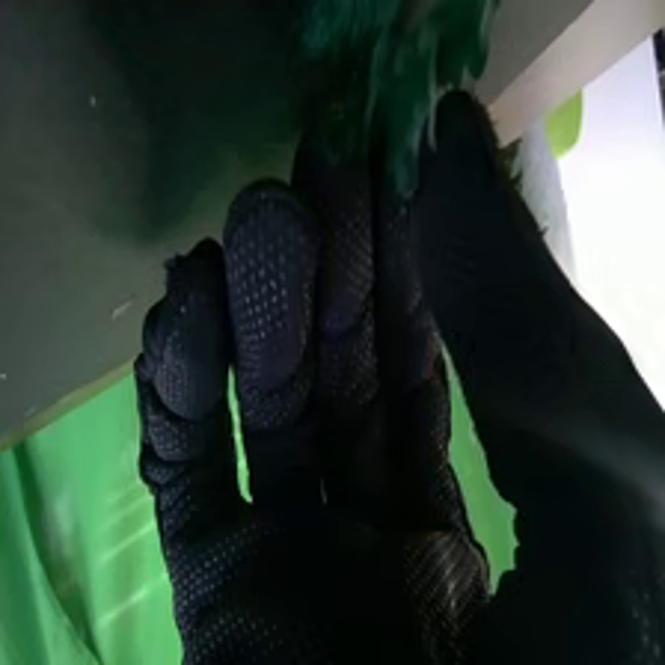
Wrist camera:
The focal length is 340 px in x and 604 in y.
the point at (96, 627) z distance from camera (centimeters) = 113.7
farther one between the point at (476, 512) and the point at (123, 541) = point at (476, 512)
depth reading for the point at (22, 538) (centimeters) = 109.1
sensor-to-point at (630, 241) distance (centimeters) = 216.4
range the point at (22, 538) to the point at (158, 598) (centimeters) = 43.5
